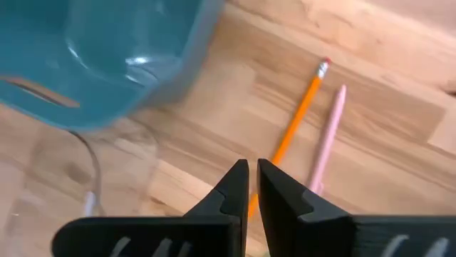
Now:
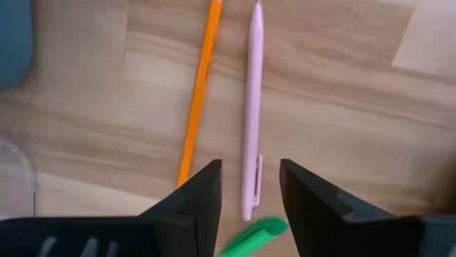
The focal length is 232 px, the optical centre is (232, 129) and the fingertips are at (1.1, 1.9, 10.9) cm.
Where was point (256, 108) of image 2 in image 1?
[327, 151]
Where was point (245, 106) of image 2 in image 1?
[319, 147]
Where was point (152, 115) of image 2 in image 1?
[254, 139]
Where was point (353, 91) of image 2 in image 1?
[397, 154]
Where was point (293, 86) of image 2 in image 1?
[357, 142]
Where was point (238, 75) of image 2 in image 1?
[319, 126]
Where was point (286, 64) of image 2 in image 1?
[354, 126]
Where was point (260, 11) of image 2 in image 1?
[344, 90]
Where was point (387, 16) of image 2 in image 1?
[427, 110]
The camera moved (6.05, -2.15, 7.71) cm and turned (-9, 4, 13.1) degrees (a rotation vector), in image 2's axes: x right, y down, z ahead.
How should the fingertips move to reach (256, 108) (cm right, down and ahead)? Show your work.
Same point in image 1: (327, 151)
Lens distortion: small
With the camera's turn undone = (327, 151) rotated by (9, -4, -13.1) degrees = (307, 95)
Disparity in x = 307 − 256 = 51 px
Pixels from centre = 307 − 232 = 75 px
Depth = (focal length × move right − pixels from centre × move ahead) / disparity = (232 × 6.05 − 75 × 7.71) / 51 = (1403.6 − 578.25) / 51 = 825.35 / 51 = 16.2 cm
Right of the camera = (x − centre x) × depth / focal length = (256 − 232) × 16.2 / 232 = 1.7 cm
Down from the camera = (y − centre y) × depth / focal length = (108 − 129) × 16.2 / 232 = -1.5 cm
From the fingertips = (right, down, depth) − fingertips = (1.7, -1.5, 16.2) − (1.1, 1.9, 10.9) = (0.6, -3.4, 5.3) cm
Would the fingertips close on that exact spot? no
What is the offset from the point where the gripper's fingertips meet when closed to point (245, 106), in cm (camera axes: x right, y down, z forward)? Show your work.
Same point in image 1: (319, 147)
Lens distortion: small
With the camera's turn undone = (319, 147) rotated by (9, -4, -13.1) degrees = (299, 93)
Disparity in x = 299 − 245 = 54 px
Pixels from centre = 299 − 232 = 67 px
Depth = (focal length × move right − pixels from centre × move ahead) / disparity = (232 × 6.05 − 67 × 7.71) / 54 = (1403.6 − 516.57) / 54 = 887.03 / 54 = 16.4 cm
Right of the camera = (x − centre x) × depth / focal length = (245 − 232) × 16.4 / 232 = 0.9 cm
Down from the camera = (y − centre y) × depth / focal length = (106 − 129) × 16.4 / 232 = -1.6 cm
From the fingertips = (right, down, depth) − fingertips = (0.9, -1.6, 16.4) − (1.1, 1.9, 10.9) = (-0.2, -3.5, 5.5) cm
Would the fingertips close on that exact spot? no
